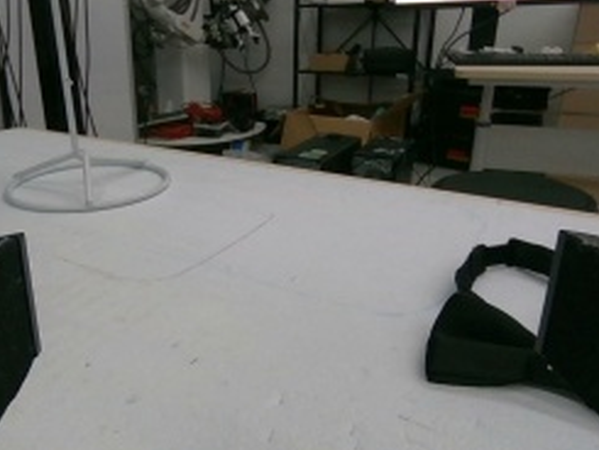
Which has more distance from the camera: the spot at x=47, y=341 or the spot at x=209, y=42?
The spot at x=209, y=42 lies farther out.
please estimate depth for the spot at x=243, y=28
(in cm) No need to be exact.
Roughly 281 centimeters.
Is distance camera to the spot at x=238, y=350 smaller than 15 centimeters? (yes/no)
no
